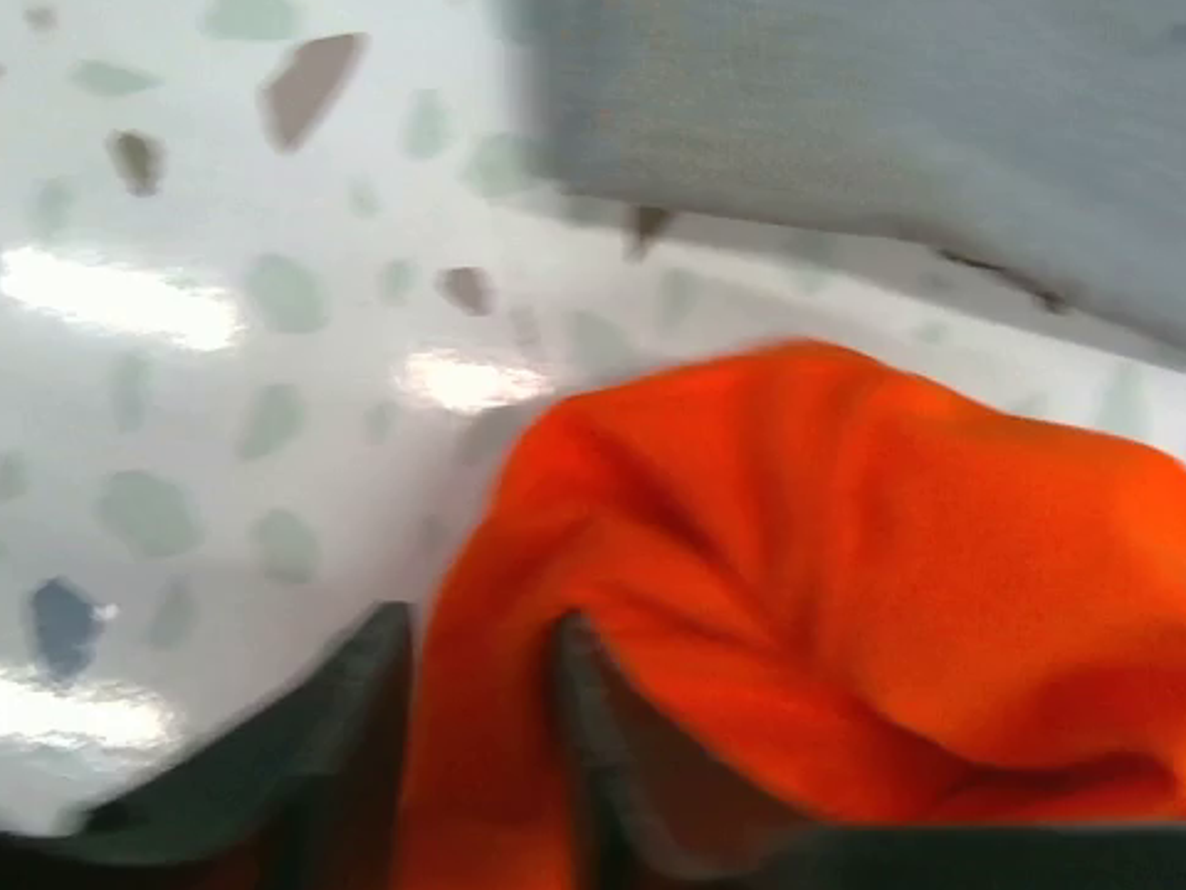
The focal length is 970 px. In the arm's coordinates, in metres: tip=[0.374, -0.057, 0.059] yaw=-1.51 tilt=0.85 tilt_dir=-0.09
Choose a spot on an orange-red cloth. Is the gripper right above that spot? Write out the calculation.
Orange-red cloth: at (925, 606)
Where the gripper would land: (474, 619)
Gap right in the picture ≈ 0.075 m
Gap up in the picture ≈ 0.002 m
Picture right, in the arm's axes = (cos(yaw), sin(yaw)) = (cos(-1.51), sin(-1.51)) = (0.061, -0.998)
Picture up, in the arm's axes = (-sin(yaw), cos(yaw)) = (0.998, 0.061)
Move = gap right · picture right + gap up · picture up = 0.075 · (0.061, -0.998) + 0.002 · (0.998, 0.061) = (0.007, -0.075) m
New position = tip + move = (0.374, -0.057) + (0.007, -0.075) = (0.381, -0.132) m
Length of the move = √(0.007² + (-0.075)²) = 0.075 m
Lined up (within 0.02 m)? 0.075 ≥ 0.02, so no
